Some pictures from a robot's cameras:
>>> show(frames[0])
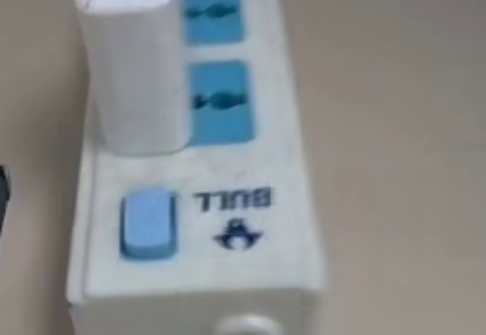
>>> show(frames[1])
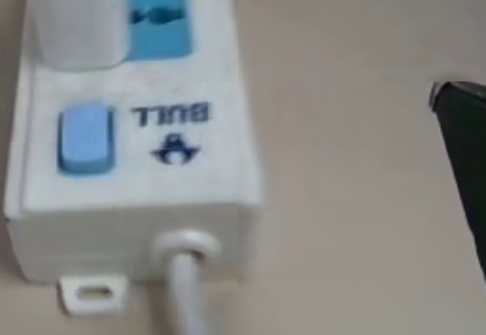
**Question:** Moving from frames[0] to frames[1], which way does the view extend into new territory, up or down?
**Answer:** Down

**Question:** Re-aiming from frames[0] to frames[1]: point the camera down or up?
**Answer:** Down

